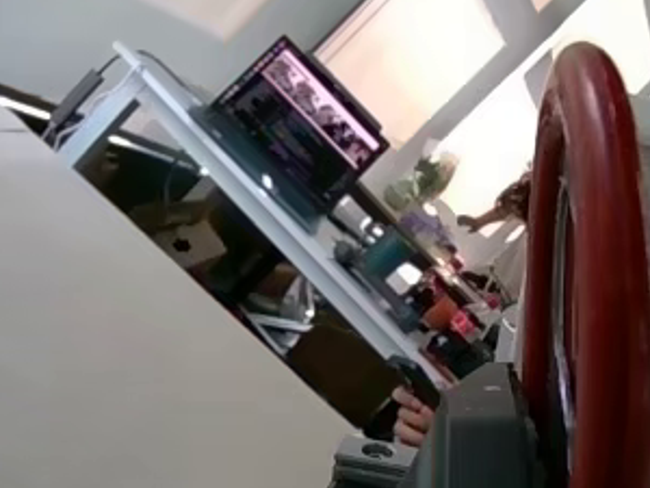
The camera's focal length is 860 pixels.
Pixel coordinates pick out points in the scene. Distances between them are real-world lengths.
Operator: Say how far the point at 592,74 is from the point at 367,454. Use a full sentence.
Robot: The distance of the point at 592,74 from the point at 367,454 is about 76mm.
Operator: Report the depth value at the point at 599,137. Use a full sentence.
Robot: The camera sees the point at 599,137 at a depth of 61mm.
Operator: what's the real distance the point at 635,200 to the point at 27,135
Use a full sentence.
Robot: The 3D distance between the point at 635,200 and the point at 27,135 comes to 670mm.
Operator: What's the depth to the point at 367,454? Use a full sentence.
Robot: The estimated depth of the point at 367,454 from the camera is 124mm.
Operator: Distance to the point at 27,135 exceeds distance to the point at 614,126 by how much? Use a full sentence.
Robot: Along the optical axis, the point at 27,135 lies beyond the point at 614,126 by 620mm.
